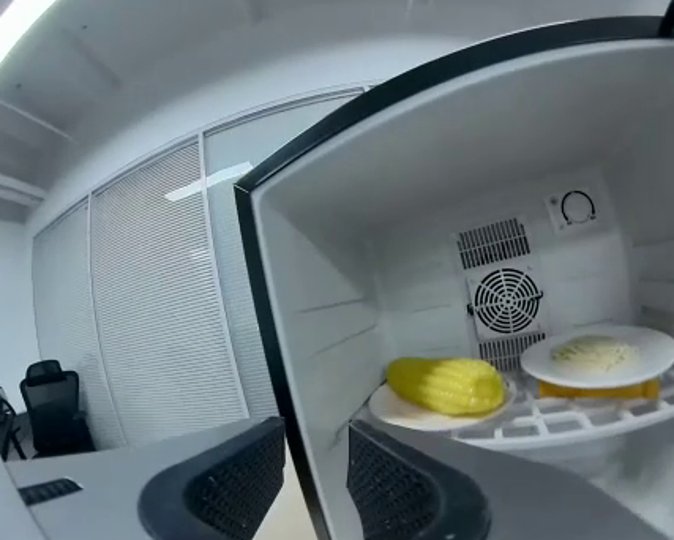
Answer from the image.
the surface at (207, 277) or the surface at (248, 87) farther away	the surface at (248, 87)
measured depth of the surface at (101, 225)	1.34m
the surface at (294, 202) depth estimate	0.21m
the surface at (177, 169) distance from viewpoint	1.37m
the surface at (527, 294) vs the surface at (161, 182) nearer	the surface at (527, 294)
